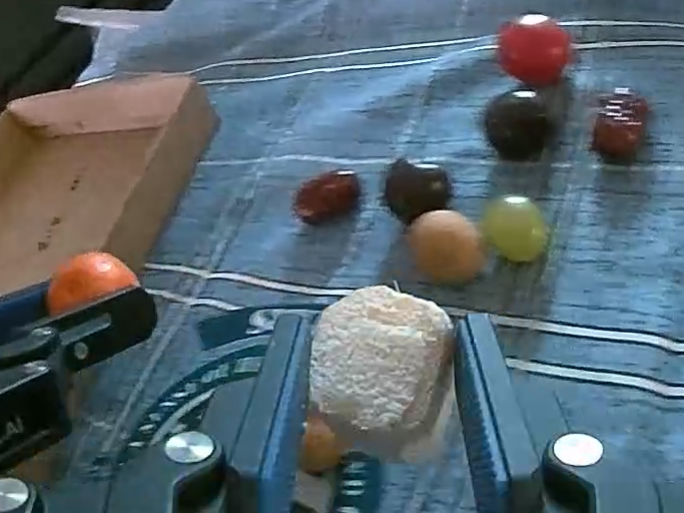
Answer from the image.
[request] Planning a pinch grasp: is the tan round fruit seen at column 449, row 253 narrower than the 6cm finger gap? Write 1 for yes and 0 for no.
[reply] 1
